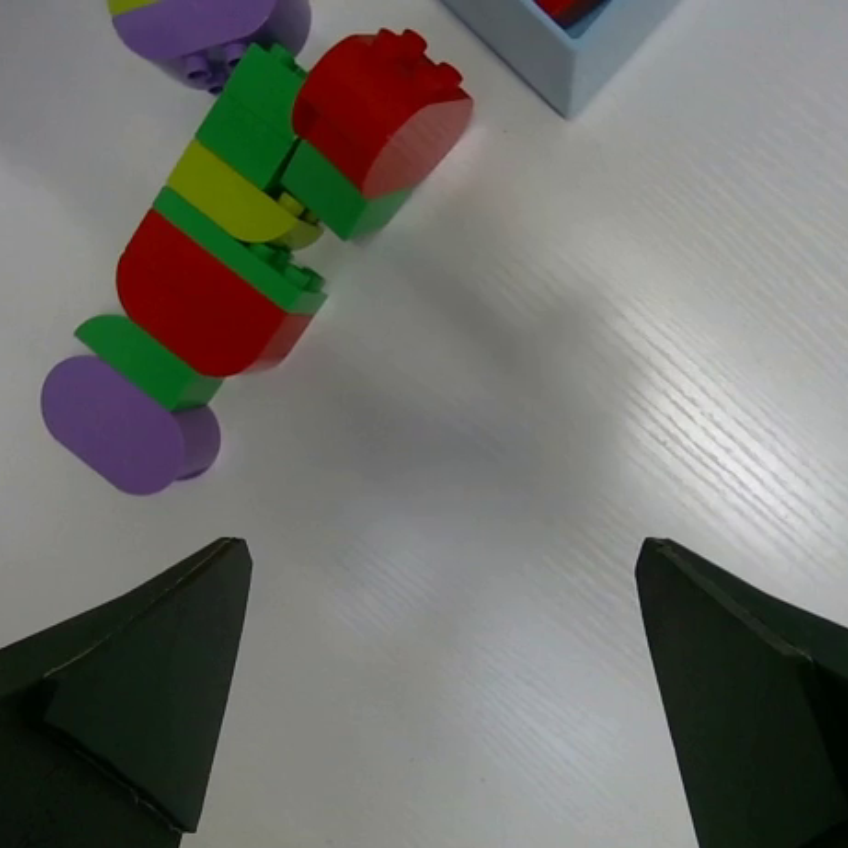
Is the lime green lego seen at [116, 339] closer to the image's left edge than to its right edge?
a: yes b: no
Answer: a
Could a small leftward step, from the camera's view, help line the gripper up with the purple lego seen at [140, 446]?
a: no b: yes
Answer: b
In the camera image, with column numbers increasing rightward, does the purple lego seen at [140, 446] have a smaller or larger column number than the gripper?
a: larger b: smaller
Answer: b
Seen from the wrist camera, if a straight sideways move brings the gripper against the lime green lego seen at [116, 339], which side of the lime green lego seen at [116, 339], left or right, gets touched?
a: left b: right
Answer: b
